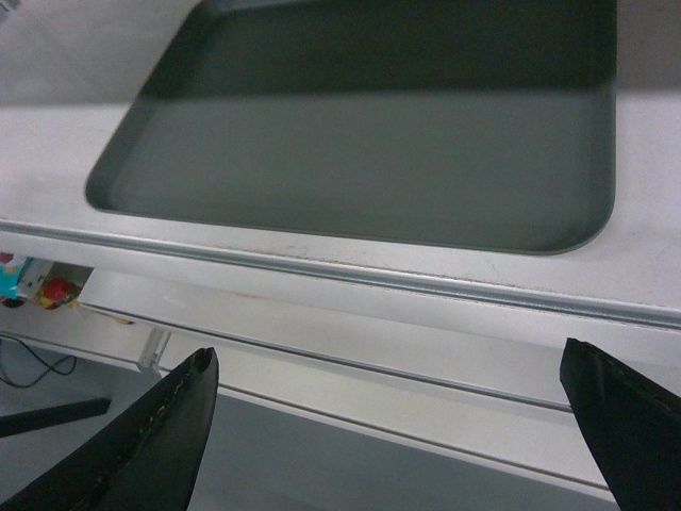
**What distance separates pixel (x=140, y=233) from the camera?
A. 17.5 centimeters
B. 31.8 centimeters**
B

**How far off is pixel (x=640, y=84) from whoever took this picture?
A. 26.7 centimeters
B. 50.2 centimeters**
A

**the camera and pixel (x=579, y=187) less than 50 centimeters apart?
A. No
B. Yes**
B

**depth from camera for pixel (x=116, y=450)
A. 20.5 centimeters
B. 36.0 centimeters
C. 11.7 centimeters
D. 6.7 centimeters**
D

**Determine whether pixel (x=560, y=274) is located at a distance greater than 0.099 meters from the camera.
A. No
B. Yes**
B

